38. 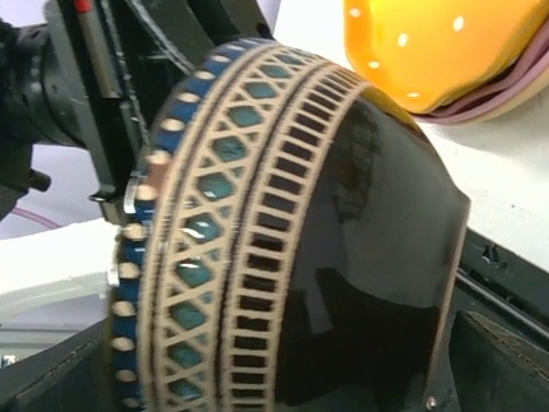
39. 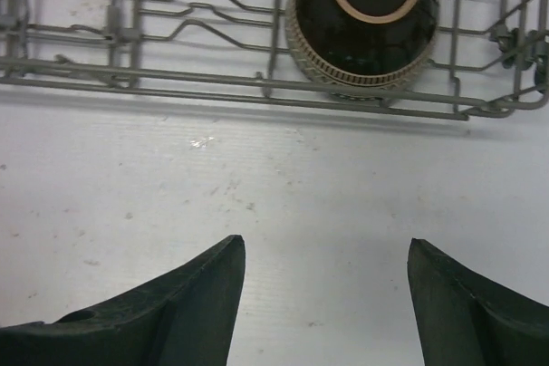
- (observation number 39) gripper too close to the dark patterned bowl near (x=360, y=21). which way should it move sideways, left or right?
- Left
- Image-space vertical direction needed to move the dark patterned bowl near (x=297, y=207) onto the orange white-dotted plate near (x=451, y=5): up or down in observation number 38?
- Up
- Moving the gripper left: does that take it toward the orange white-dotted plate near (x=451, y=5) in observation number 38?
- No
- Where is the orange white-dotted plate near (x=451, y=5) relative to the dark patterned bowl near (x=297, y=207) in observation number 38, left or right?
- Right
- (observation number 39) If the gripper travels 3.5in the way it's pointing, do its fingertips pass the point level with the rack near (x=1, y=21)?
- No
